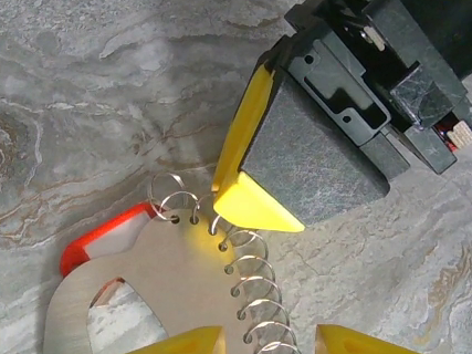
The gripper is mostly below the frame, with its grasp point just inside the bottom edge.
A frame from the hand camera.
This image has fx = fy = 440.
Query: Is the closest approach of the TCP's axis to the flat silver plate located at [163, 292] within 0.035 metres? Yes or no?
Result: no
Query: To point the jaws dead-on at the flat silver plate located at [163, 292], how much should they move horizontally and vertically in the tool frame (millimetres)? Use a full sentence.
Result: The alignment correction needed for the flat silver plate located at [163, 292] in the gripper frame is 44 millimetres left and 45 millimetres down.
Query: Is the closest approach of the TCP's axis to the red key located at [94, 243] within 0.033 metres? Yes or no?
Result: no
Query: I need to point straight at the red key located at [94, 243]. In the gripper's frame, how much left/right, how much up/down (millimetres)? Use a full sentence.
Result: The sideways and vertical offset from the gripper's axis to the red key located at [94, 243] is 71 millimetres left and 25 millimetres down.
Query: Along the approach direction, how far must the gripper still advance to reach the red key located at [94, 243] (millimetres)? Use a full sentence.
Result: Counting only the direction the gripper points, the red key located at [94, 243] is ahead of the jaw tips by 79 millimetres.
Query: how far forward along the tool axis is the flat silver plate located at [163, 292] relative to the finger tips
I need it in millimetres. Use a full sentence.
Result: Projected onto the approach axis, the distance from the fingertips to the flat silver plate located at [163, 292] comes to 74 millimetres.
